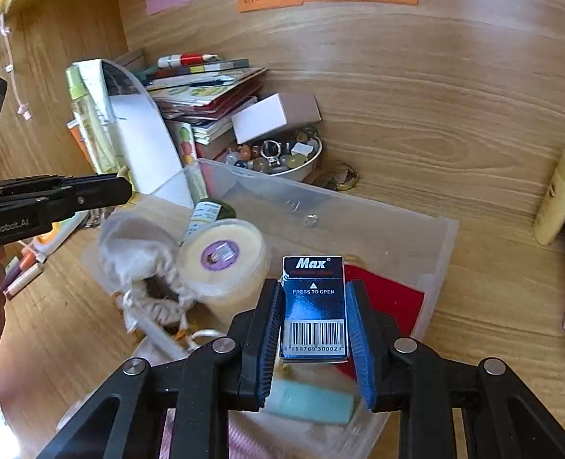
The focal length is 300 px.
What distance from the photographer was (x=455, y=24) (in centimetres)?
19.0

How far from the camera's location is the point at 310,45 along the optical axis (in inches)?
11.13

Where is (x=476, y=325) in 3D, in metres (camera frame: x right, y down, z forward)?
(0.154, 0.080, 0.195)

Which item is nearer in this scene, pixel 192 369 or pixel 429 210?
pixel 192 369

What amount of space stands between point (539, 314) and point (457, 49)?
0.840 feet

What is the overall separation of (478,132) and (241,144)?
26.2cm

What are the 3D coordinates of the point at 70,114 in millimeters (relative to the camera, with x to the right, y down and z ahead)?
(-351, -178, 366)

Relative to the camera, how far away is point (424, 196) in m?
0.319

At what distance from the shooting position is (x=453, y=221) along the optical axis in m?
0.177

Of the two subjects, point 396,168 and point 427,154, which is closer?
point 427,154

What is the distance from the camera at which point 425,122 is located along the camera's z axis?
0.273 meters

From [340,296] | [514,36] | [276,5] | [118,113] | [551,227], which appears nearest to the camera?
[340,296]

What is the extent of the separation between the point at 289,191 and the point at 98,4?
476 millimetres

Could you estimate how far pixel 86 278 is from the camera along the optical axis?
1.002 ft

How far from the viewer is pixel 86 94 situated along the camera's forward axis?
0.990 ft

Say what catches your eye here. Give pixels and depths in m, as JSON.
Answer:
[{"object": "small yellow tube", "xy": [559, 197], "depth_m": 0.189}]

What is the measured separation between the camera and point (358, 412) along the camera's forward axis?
16.1 centimetres

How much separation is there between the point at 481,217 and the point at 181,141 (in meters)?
0.352
